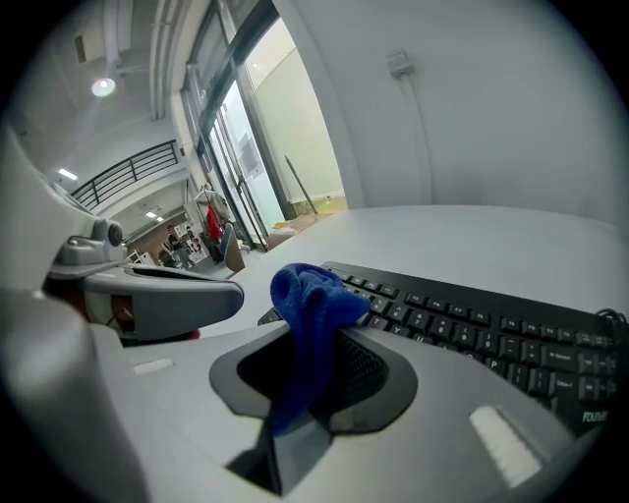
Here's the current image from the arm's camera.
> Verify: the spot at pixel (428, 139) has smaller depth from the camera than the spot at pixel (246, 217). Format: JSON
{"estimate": true}
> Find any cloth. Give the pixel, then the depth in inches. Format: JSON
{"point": [307, 305], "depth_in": 4}
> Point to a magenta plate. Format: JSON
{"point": null}
